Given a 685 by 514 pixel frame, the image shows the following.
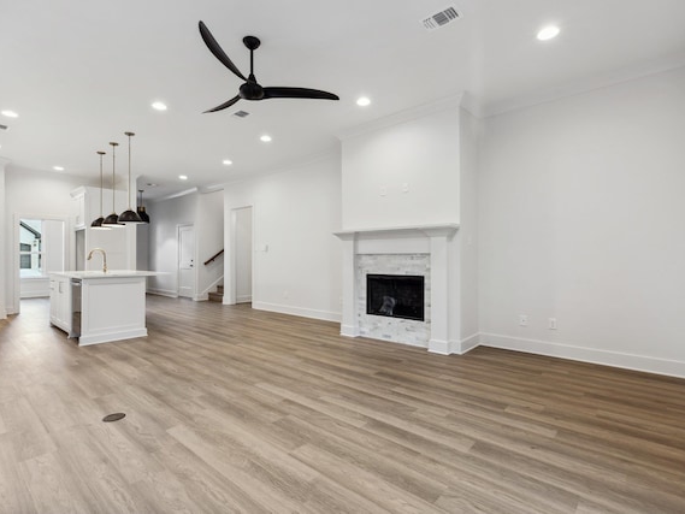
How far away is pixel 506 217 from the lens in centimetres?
452

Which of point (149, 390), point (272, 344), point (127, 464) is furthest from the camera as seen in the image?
point (272, 344)

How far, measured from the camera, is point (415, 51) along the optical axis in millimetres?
3345

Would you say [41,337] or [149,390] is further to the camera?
[41,337]

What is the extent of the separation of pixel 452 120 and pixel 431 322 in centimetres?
245

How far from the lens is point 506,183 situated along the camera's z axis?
452 centimetres

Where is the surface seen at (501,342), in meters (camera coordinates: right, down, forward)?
(2.00, 1.08, 4.55)

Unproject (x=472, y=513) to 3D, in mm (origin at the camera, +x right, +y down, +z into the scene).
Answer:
(591, 1164, 1637)

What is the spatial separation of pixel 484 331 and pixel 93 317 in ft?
17.0

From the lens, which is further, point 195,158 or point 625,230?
point 195,158

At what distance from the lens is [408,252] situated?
4.71 metres

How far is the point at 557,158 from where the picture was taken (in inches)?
163

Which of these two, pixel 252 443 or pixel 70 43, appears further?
pixel 70 43

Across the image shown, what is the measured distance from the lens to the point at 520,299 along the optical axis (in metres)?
4.41

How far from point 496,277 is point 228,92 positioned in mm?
3953

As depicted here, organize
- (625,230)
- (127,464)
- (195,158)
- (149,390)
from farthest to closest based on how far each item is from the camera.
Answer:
(195,158) > (625,230) > (149,390) > (127,464)

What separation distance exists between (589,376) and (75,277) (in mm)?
6272

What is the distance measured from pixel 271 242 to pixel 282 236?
37cm

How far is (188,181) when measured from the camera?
877 cm

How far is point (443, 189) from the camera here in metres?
4.40

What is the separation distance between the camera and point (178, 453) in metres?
2.12

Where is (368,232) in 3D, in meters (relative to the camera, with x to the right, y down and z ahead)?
(0.37, -0.34, 5.01)

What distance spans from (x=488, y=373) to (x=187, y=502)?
287cm
